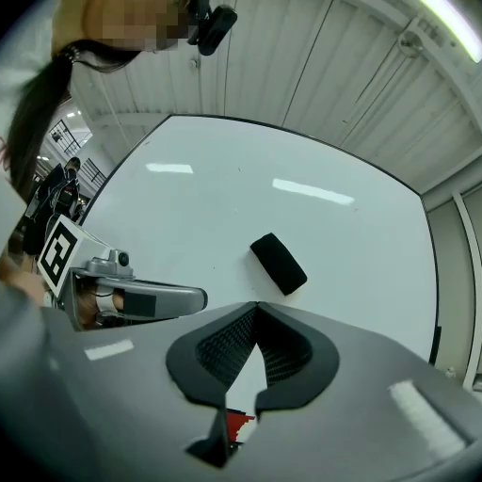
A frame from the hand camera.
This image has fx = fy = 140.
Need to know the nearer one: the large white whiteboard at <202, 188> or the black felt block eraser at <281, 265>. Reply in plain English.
Of the large white whiteboard at <202, 188> and the black felt block eraser at <281, 265>, the camera is closer to the black felt block eraser.

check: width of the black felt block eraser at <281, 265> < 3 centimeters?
No

